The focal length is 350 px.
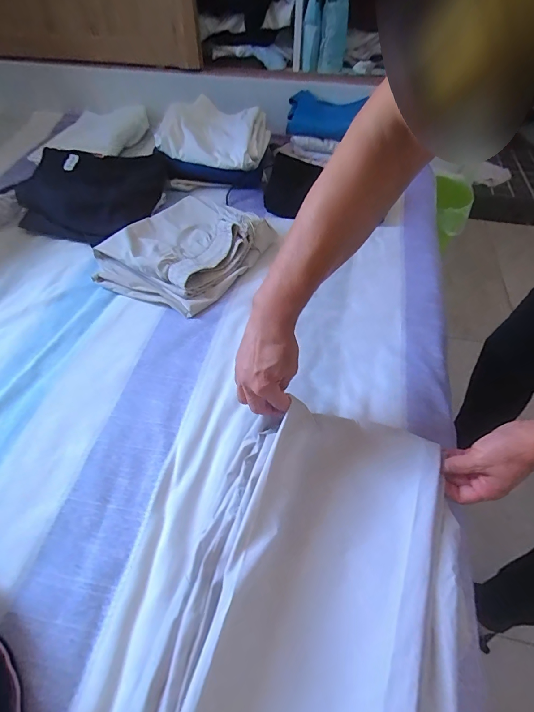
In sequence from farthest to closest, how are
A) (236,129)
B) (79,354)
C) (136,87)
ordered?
(136,87)
(236,129)
(79,354)

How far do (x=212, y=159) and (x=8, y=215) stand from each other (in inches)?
17.34

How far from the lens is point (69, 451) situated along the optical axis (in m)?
0.457

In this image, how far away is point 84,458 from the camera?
450 mm

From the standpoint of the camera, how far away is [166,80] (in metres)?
0.892

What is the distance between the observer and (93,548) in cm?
38.9

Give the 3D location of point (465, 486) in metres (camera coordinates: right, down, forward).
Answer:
(0.228, 0.151, 0.404)

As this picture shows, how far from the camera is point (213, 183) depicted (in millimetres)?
818

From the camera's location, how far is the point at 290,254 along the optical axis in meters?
0.361

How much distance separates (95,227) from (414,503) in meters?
0.755

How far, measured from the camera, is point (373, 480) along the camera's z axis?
0.411m

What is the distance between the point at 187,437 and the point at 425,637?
32.4 cm

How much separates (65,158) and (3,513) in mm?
713

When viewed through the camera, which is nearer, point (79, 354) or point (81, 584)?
point (81, 584)

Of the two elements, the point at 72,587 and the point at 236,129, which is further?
the point at 236,129

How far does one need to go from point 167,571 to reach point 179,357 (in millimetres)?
292

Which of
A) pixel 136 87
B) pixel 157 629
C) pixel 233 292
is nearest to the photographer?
pixel 157 629

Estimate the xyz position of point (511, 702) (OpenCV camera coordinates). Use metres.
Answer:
(0.538, 0.763, 0.772)

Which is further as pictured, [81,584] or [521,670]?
[521,670]

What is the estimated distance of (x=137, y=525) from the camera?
402 mm

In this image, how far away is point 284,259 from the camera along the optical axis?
1.192 feet

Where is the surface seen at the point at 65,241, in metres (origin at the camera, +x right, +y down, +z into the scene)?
(-0.418, -0.239, 0.730)

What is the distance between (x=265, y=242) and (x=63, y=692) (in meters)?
0.656
